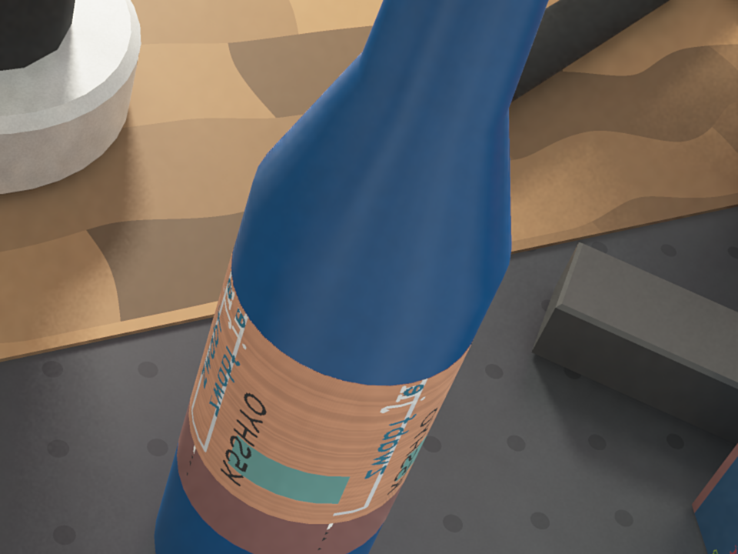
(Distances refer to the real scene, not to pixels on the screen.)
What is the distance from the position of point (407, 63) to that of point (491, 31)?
1.8 cm

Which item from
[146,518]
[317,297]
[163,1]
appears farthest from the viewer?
[163,1]

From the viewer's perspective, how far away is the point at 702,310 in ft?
1.648

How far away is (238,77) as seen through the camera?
559 millimetres

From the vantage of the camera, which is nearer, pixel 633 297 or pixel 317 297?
pixel 317 297

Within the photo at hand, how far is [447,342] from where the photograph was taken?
1.059ft

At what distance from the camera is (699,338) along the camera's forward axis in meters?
0.493

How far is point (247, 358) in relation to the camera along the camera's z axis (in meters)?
0.335

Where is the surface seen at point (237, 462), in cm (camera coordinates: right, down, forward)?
(-3.2, 4.5, 35.7)

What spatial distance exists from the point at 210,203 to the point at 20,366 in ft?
0.319

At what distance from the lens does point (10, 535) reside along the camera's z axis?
16.04 inches

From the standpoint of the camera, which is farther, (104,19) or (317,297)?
(104,19)

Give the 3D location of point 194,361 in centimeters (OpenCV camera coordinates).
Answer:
(-5.5, 2.7, 46.5)

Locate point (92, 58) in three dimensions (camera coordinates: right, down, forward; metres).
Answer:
(-0.092, -0.073, 0.492)

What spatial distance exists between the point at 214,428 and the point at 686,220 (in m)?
0.276

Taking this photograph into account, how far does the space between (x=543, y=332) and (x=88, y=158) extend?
16.5 centimetres

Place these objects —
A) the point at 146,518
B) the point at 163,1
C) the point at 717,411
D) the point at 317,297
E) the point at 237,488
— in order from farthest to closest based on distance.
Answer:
the point at 163,1, the point at 717,411, the point at 146,518, the point at 237,488, the point at 317,297

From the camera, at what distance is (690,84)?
2.079 feet

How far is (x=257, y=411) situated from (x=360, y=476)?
31 mm

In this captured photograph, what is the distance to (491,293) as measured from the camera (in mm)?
321

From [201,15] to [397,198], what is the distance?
30.4 centimetres

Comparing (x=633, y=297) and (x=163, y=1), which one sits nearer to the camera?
(x=633, y=297)

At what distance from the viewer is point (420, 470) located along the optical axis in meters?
0.459
